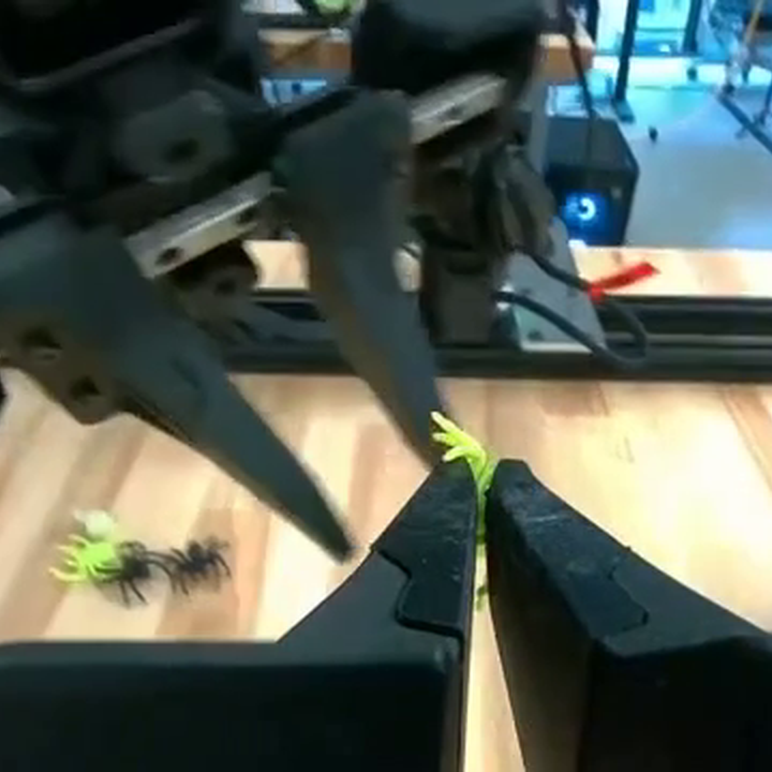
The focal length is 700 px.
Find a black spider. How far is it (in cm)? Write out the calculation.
Pixel: (198, 565)
Edges: (170, 574), (222, 554)
Span in pixels = √((222 - 170)² + (574 - 554)²) = 56 px
Real span ≈ 2.4 cm
Distance from the camera = focal length · real span / span in pixels = 700 · 2.4 / 56 = 30.0 cm
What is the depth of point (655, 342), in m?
0.428
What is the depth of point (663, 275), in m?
0.531
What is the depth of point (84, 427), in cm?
38.9
